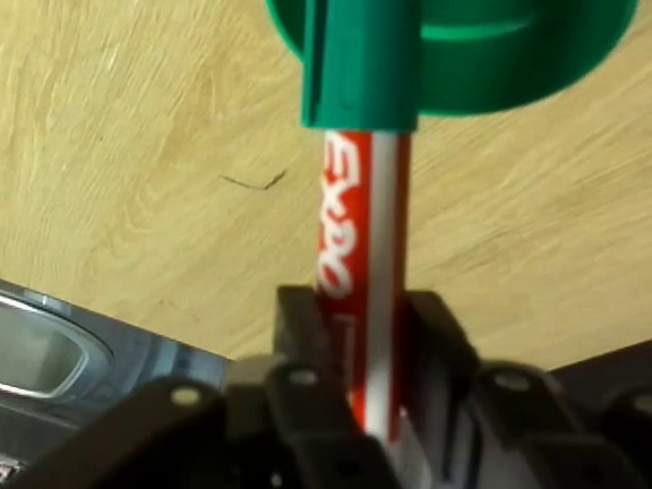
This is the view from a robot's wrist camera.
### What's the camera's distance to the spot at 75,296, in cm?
That's 65.3 cm.

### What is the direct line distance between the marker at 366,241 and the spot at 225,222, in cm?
34.9 cm

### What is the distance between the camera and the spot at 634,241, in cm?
It's about 46.1 cm away.

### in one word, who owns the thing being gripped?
unknown

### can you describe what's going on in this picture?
a black gripper is holding an expo marker with a green cap and a red and white label. behind it is a light wood-look surface, with a round green object at the top. part of something grey and shiny shows at the lower left.

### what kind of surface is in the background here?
it's a light wood-grain surface with a small dark mark on it.

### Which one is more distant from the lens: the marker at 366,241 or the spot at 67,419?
The spot at 67,419 sits farther back.

